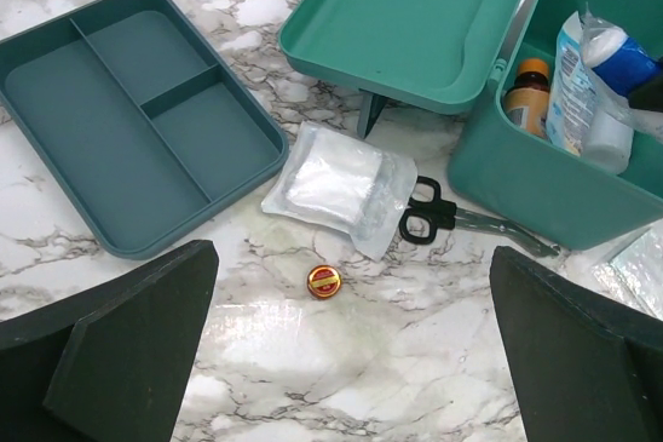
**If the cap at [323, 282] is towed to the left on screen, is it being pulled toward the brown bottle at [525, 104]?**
No

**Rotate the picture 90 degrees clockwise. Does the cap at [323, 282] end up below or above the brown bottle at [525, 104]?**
Above

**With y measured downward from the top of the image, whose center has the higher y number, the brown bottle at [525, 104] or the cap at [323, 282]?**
The cap

